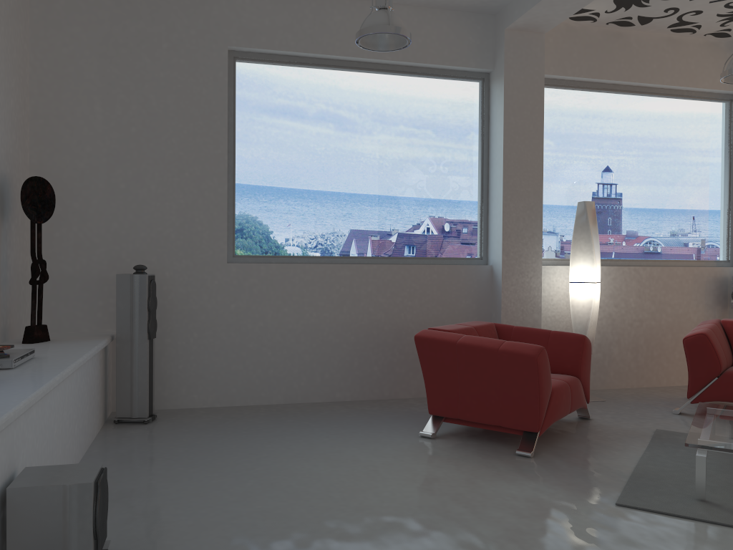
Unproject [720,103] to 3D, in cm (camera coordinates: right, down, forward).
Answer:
(369, -179, 662)

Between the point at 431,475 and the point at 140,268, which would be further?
the point at 140,268

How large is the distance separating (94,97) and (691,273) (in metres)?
5.78

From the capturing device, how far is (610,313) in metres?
6.20

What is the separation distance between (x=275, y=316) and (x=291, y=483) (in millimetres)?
2125

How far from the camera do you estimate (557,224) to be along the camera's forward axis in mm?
6183

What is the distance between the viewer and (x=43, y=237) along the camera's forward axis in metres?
4.95

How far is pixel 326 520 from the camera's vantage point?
2964 mm

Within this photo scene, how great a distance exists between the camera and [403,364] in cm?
569

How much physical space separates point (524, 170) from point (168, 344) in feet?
11.3

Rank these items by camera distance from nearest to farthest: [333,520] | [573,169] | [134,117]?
[333,520], [134,117], [573,169]

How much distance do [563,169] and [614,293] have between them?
131 cm

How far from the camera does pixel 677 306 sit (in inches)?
251

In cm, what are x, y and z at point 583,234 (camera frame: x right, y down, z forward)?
(193, -36, 566)

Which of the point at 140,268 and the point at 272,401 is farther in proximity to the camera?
the point at 272,401

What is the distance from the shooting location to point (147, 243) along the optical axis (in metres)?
5.14

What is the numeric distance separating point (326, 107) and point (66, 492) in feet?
13.3

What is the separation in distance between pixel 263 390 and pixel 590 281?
3.00m

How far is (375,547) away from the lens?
8.83 feet

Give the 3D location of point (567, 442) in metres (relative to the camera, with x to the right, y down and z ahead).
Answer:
(1.36, 1.14, 4.30)

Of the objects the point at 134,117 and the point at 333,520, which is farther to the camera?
the point at 134,117

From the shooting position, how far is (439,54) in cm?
572

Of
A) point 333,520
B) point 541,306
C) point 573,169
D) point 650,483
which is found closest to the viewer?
point 333,520
